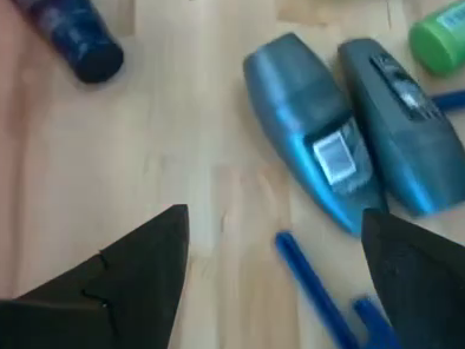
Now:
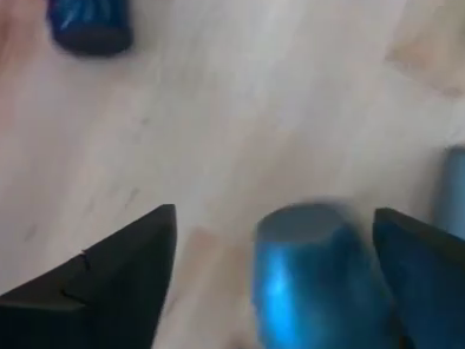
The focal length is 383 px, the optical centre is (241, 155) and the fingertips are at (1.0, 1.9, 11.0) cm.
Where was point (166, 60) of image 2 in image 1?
[147, 74]
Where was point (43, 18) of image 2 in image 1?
[54, 68]
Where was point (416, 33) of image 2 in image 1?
[286, 1]
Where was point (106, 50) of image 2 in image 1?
[109, 71]
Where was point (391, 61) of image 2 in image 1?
[281, 20]
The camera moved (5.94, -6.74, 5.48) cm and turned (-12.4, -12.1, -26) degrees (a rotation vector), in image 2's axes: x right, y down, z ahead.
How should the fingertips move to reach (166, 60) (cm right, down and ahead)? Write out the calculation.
Same point in image 1: (147, 74)
Lens distortion: small
Corrected for the turn = (147, 74) rotated by (12.4, 12.1, 26) degrees = (290, -31)
Parallax in x = 290 - 166 = 124 px
Pixels from centre = 290 - 241 = 49 px
Depth = (focal length * move right - pixels from centre * move ahead) / parallax = (383 * 5.94 - 49 * 5.48) / 124 = (2275.02 - 268.52) / 124 = 2006.5 / 124 = 16.2 cm
Right of the camera = (x - centre x) * depth / focal length = (166 - 241) * 16.2 / 383 = -3.2 cm
Down from the camera = (y - centre y) * depth / focal length = (60 - 155) * 16.2 / 383 = -4.0 cm
From the fingertips = (right, down, depth) - fingertips = (-3.2, -4.0, 16.2) - (1.0, 1.9, 11.0) = (-4.2, -5.9, 5.2) cm
Between the fingers? no
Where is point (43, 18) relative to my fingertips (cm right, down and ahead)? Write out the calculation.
Same point in image 1: (54, 68)
Lens distortion: small
Corrected for the turn = (54, 68) rotated by (12.4, 12.1, 26) degrees = (207, -73)
Parallax in x = 207 - 43 = 164 px
Pixels from centre = 207 - 241 = -34 px
Depth = (focal length * move right - pixels from centre * move ahead) / parallax = (383 * 5.94 - (-34) * 5.48) / 164 = (2275.02 - (-186.32)) / 164 = 2461.34 / 164 = 15.0 cm
Right of the camera = (x - centre x) * depth / focal length = (43 - 241) * 15.0 / 383 = -7.8 cm
Down from the camera = (y - centre y) * depth / focal length = (18 - 155) * 15.0 / 383 = -5.4 cm
From the fingertips = (right, down, depth) - fingertips = (-7.8, -5.4, 15.0) - (1.0, 1.9, 11.0) = (-8.8, -7.3, 4.0) cm
Between the fingers? no
